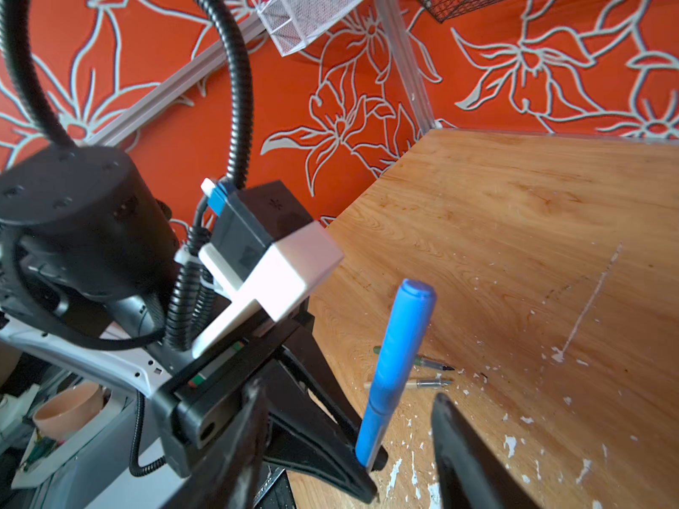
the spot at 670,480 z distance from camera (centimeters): 22.7
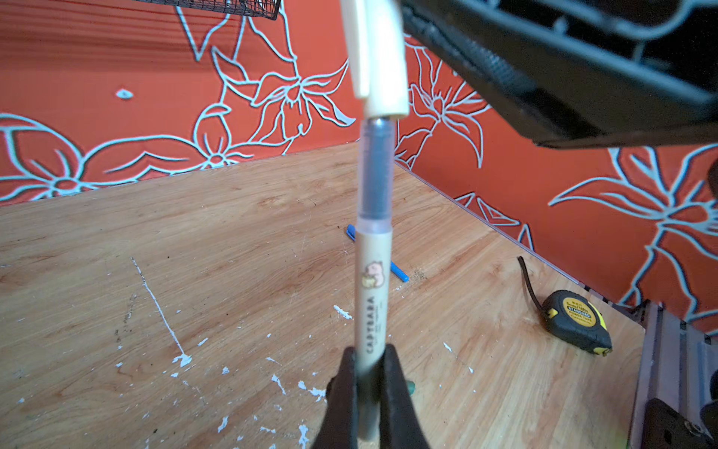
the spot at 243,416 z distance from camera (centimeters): 23.6
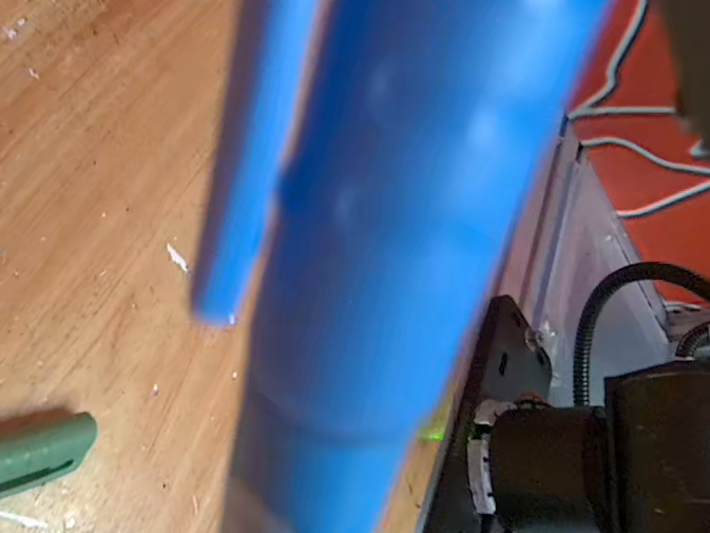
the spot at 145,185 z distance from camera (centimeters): 25.8
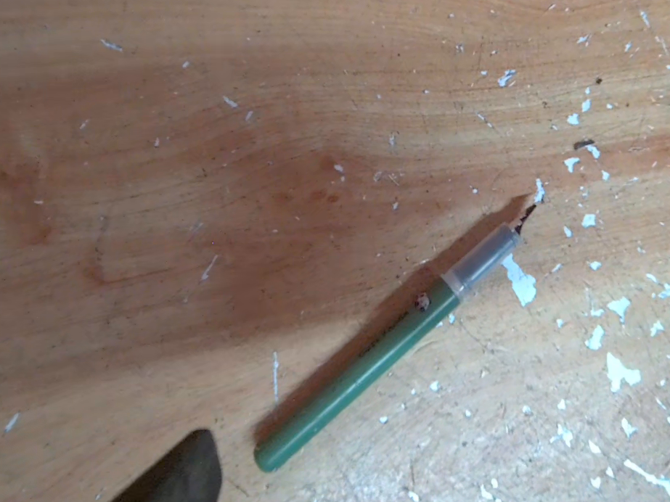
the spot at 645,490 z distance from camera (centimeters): 18.6
